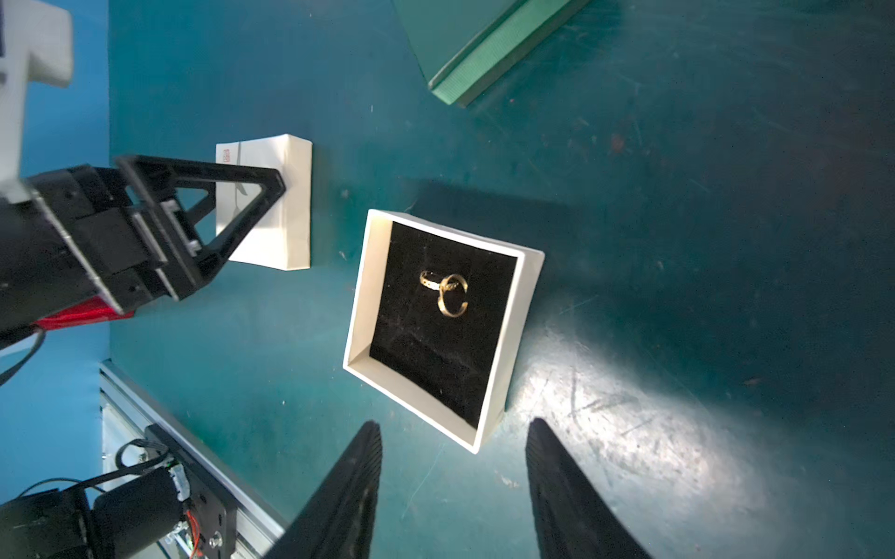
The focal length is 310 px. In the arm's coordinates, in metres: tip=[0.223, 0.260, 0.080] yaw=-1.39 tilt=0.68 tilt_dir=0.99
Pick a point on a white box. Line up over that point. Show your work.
White box: pixel (359, 364)
Going straight down, the gripper lands at: (530, 377)
Error right in the image ≈ -0.092 m
Error up in the image ≈ -0.002 m
Image right, in the arm's axes = (cos(yaw), sin(yaw)) = (cos(-1.39), sin(-1.39)) = (0.180, -0.984)
Image up, in the arm's axes = (-sin(yaw), cos(yaw)) = (0.984, 0.180)
Move = error right × image right + error up × image up = -0.092 × (0.180, -0.984) + (-0.002) × (0.984, 0.180) = (-0.019, 0.090) m
Goal = tip + move = (0.223, 0.260) + (-0.019, 0.090) = (0.204, 0.350) m
Distance to move = √((-0.019)² + 0.090²) = 0.092 m
Lined up to begin with (within 0.02 m)? 0.092 ≥ 0.02, so no
